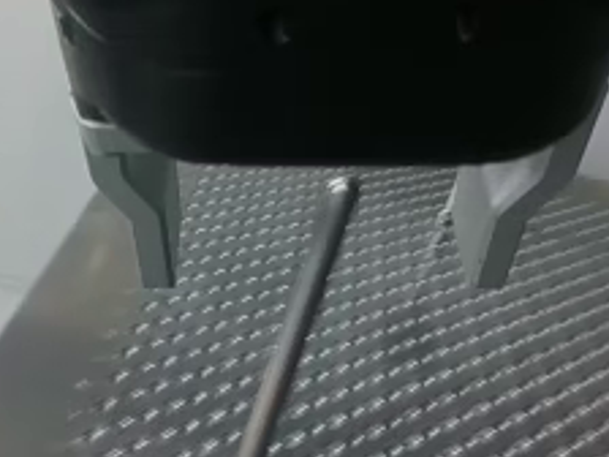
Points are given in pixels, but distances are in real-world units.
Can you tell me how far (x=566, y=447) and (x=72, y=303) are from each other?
273 millimetres

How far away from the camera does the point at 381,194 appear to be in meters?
0.646

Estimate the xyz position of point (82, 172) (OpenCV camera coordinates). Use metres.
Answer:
(-0.363, -0.091, 1.334)

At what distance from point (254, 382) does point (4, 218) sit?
1092mm

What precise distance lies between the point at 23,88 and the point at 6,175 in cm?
16.3

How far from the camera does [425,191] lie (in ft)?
2.208

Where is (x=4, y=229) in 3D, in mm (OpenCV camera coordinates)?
(-519, 2, 1404)

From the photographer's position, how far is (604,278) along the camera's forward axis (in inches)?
24.55

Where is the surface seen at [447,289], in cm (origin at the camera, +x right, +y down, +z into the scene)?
(9.4, 4.0, 55.2)

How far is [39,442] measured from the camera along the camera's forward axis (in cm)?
35.2

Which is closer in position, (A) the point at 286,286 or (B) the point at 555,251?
(A) the point at 286,286

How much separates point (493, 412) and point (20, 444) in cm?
24.7

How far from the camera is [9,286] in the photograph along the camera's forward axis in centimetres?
146.0

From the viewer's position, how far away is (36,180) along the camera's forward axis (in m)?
1.349

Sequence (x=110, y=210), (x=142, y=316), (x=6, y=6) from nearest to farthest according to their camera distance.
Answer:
(x=142, y=316), (x=110, y=210), (x=6, y=6)

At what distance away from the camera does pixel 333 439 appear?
403 mm

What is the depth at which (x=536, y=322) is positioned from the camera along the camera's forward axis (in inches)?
21.47

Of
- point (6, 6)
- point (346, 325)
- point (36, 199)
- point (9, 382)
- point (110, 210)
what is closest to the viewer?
point (9, 382)

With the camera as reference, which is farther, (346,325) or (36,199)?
(36,199)

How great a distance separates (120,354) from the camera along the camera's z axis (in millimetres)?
412

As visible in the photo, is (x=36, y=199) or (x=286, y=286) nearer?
(x=286, y=286)

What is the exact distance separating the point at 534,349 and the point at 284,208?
19.3 centimetres

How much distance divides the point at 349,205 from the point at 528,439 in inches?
8.79
